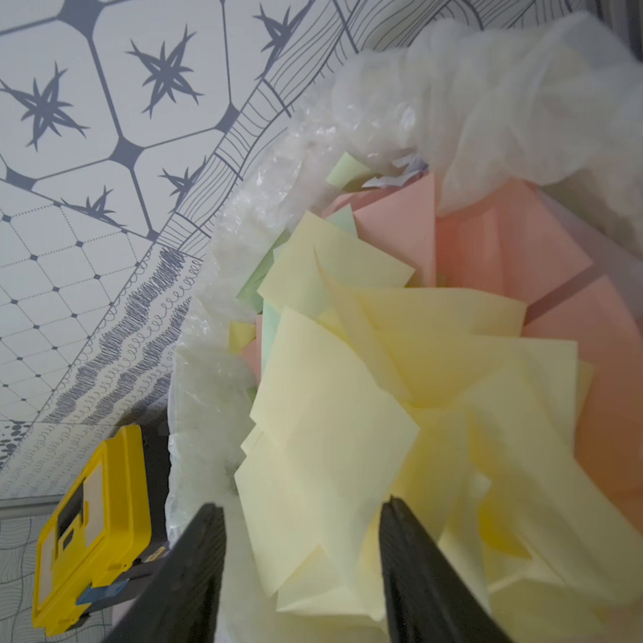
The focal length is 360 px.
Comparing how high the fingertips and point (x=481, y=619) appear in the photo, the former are higher.
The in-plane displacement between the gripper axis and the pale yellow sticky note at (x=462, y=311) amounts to 0.051 m to the right and 0.037 m up.
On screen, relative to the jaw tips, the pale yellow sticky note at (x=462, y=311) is higher.
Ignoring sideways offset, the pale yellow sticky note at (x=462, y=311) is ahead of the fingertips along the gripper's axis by 0.041 m.
